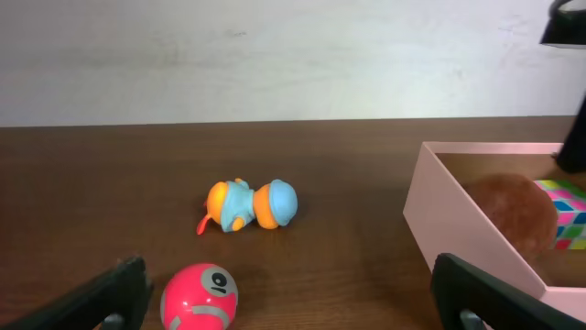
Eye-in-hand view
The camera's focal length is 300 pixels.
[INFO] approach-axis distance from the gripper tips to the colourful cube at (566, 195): 20.5 centimetres.
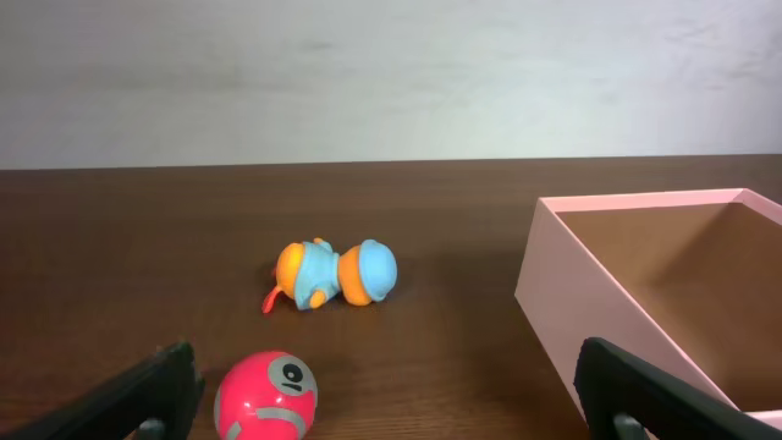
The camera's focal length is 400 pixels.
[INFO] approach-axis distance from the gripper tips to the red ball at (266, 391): 8.1 centimetres.
